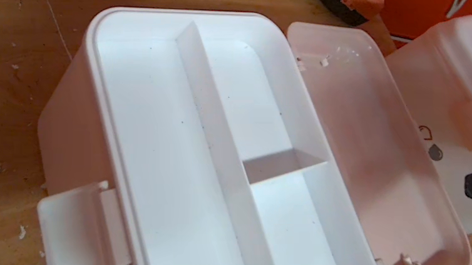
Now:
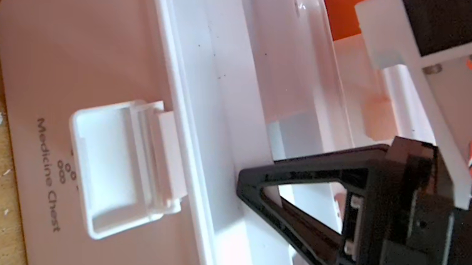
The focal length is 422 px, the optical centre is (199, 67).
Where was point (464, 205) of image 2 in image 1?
moved
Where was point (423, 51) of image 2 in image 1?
moved
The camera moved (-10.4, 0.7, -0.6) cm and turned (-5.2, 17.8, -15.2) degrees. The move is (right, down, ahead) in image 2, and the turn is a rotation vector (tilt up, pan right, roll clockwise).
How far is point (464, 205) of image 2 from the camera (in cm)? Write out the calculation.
Same point in image 1: it moved, so can't triangulate
Estimated depth ≈ 17.9 cm
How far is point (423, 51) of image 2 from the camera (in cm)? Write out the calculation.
Same point in image 1: it moved, so can't triangulate
Estimated depth ≈ 19.7 cm
